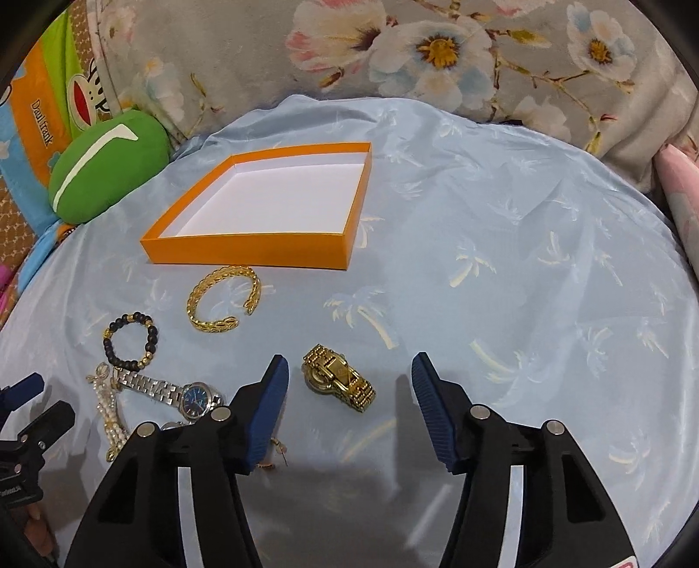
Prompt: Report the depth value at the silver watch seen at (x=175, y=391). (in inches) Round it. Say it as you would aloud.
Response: Five inches

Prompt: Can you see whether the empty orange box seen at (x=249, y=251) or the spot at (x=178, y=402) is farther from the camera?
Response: The empty orange box seen at (x=249, y=251)

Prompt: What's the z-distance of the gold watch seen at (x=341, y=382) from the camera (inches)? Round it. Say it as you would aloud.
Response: Five inches

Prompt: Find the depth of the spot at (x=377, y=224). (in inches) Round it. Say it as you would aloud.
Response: Nine inches

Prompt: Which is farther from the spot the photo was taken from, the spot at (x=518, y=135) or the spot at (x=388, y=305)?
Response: The spot at (x=518, y=135)

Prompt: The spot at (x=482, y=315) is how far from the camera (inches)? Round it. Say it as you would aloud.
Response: Six inches

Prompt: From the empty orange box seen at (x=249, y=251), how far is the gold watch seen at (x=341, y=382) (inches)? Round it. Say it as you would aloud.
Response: Five inches

